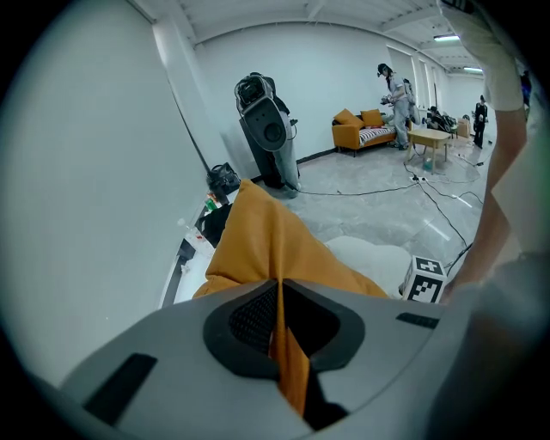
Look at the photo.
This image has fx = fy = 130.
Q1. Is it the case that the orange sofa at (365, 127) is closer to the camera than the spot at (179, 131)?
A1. no

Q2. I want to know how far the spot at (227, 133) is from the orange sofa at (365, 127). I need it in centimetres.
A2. The distance of the spot at (227, 133) from the orange sofa at (365, 127) is about 249.0 cm.

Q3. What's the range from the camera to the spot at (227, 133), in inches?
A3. From where the picture was taken, the spot at (227, 133) is about 71.1 in away.

